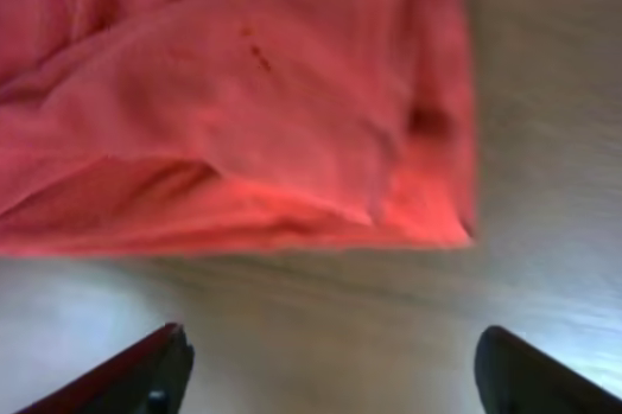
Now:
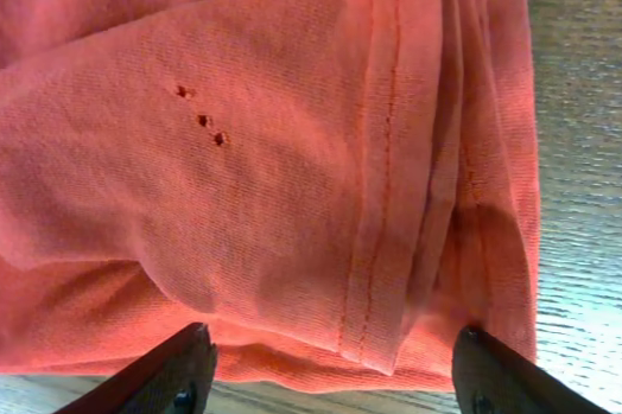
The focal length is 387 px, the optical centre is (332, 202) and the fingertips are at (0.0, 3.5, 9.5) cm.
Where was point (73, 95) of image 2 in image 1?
[174, 36]
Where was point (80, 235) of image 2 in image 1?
[167, 136]
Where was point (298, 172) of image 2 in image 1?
[314, 82]
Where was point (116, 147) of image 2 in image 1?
[198, 71]
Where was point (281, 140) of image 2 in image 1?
[304, 61]
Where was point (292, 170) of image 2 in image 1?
[310, 81]
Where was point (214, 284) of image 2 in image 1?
[255, 161]
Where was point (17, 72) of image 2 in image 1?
[133, 25]
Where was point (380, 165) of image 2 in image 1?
[367, 73]
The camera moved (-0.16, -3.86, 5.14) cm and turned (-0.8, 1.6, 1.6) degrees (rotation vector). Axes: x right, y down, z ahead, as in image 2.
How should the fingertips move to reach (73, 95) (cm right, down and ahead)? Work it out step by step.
Match in image 1: (174, 36)
Lens distortion: small
Without the rotation = (174, 36) rotated by (0.8, -1.6, -1.6) degrees = (155, 32)
Disparity in x = 155 - 73 = 82 px
Pixels from centre = 155 - 332 = -177 px
Depth = (focal length * move right - pixels from centre * move ahead) / disparity = (387 * (-0.16) - (-177) * 5.14) / 82 = (-61.92 - (-909.78)) / 82 = 847.86 / 82 = 10.3 cm
Right of the camera = (x - centre x) * depth / focal length = (73 - 332) * 10.3 / 387 = -6.9 cm
Down from the camera = (y - centre y) * depth / focal length = (95 - 202) * 10.3 / 387 = -2.8 cm
From the fingertips = (right, down, depth) - fingertips = (-6.9, -2.8, 10.3) - (0.0, 3.5, 9.5) = (-6.9, -6.3, 0.8) cm
Between the fingers? no
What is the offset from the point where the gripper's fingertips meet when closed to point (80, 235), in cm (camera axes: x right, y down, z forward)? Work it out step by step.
Match in image 1: (167, 136)
Lens distortion: small
Without the rotation = (167, 136) rotated by (0.8, -1.6, -1.6) degrees = (152, 134)
Disparity in y = 134 - 235 = -101 px
Pixels from centre = 134 - 202 = -68 px
Depth = (focal length * move down - pixels from centre * move ahead) / disparity = (387 * (-3.86) - (-68) * 5.14) / (-101) = (-1493.82 - (-349.52)) / (-101) = -1144.3 / (-101) = 11.3 cm
Right of the camera = (x - centre x) * depth / focal length = (80 - 332) * 11.3 / 387 = -7.4 cm
Down from the camera = (y - centre y) * depth / focal length = (235 - 202) * 11.3 / 387 = 1.0 cm
From the fingertips = (right, down, depth) - fingertips = (-7.4, 1.0, 11.3) - (0.0, 3.5, 9.5) = (-7.4, -2.5, 1.8) cm
Between the fingers? no
